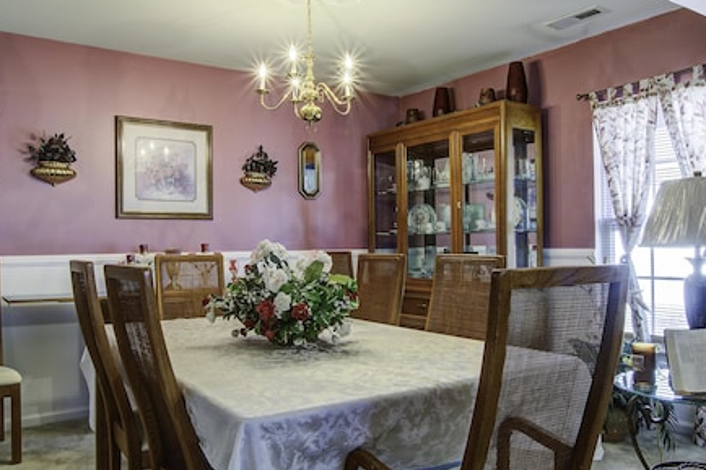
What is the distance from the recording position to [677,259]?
11.6 feet

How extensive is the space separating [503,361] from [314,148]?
4.02 metres

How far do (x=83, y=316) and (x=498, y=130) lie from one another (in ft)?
9.36

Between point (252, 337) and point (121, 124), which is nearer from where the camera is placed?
point (252, 337)

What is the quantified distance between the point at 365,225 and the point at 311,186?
64cm

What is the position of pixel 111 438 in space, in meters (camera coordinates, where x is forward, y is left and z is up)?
(2.27, 0.91, -0.77)

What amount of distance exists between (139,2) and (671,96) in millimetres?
2943

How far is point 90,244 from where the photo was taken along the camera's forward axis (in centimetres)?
396

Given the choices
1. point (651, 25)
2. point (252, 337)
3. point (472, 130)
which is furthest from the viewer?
point (472, 130)

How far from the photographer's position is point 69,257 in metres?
3.87

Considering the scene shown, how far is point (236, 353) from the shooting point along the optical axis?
2061mm

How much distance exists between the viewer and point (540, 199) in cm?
412

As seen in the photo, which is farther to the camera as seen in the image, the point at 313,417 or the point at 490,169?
the point at 490,169

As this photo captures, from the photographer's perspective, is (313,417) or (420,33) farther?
(420,33)

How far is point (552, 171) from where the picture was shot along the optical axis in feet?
13.6

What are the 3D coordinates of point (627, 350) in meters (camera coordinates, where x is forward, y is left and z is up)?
(3.48, -1.55, -0.65)

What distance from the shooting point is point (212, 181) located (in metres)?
4.45

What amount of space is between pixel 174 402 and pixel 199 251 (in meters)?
2.94

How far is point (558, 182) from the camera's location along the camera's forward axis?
409 cm

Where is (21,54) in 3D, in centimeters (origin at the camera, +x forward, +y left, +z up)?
(376, 204, 111)

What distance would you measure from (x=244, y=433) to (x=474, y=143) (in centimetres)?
332

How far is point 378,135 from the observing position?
5081 millimetres

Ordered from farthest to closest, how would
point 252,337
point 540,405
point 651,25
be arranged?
1. point 651,25
2. point 252,337
3. point 540,405
